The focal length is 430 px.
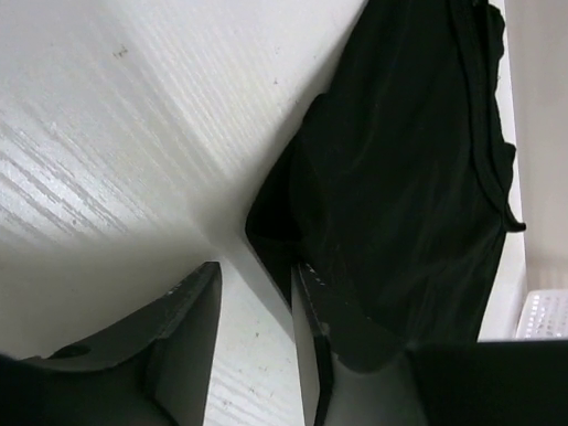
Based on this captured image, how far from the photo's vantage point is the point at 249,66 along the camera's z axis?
6.16 inches

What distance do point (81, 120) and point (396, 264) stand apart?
20.6 cm

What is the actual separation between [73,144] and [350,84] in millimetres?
134

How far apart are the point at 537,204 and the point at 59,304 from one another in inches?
27.03

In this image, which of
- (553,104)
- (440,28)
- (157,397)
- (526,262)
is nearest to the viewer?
(157,397)

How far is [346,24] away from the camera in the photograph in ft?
0.671

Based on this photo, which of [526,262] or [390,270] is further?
[526,262]

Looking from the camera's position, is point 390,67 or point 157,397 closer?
point 157,397

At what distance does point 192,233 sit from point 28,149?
0.189 feet

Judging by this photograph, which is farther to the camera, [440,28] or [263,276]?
[440,28]

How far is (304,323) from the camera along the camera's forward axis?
0.101 metres

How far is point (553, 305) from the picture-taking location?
2.347 feet

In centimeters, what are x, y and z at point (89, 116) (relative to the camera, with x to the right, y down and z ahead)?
(-5.1, -2.5, 11.1)

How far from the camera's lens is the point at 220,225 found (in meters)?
0.153

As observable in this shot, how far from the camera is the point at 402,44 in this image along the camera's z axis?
243mm

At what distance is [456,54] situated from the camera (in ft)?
1.015

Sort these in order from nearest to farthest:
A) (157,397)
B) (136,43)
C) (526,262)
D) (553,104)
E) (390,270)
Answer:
(157,397) < (136,43) < (390,270) < (553,104) < (526,262)

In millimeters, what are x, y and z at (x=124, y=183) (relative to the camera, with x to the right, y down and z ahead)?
(-46, -8, 121)

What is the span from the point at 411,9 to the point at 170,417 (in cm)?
24.8

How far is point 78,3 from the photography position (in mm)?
106

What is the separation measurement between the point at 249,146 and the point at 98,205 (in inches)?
2.50

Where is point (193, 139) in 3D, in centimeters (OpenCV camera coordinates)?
(-3.0, -2.4, 14.0)

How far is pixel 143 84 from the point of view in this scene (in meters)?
0.123
